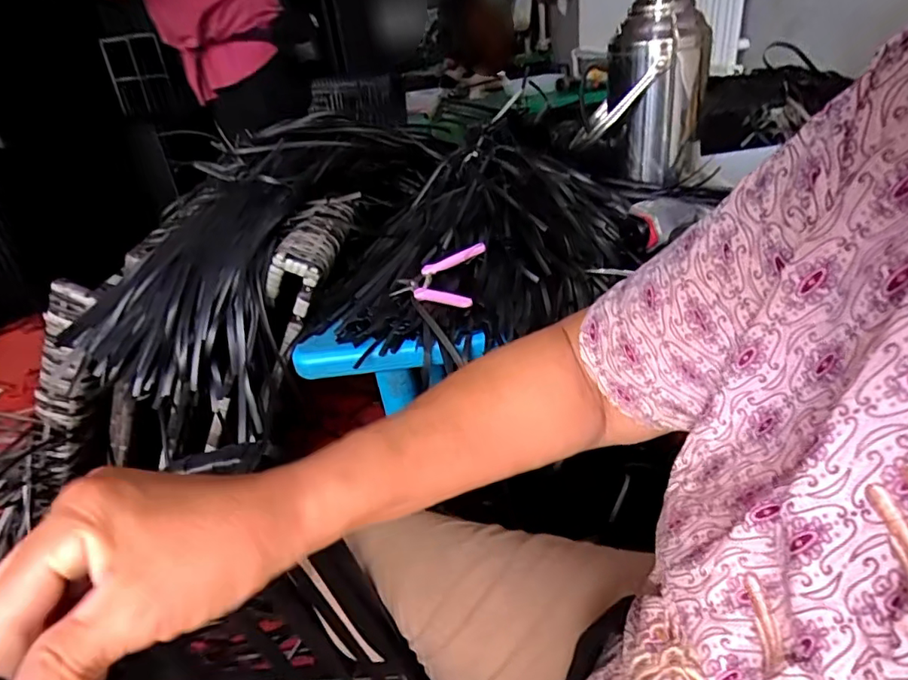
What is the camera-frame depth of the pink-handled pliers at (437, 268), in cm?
76.7
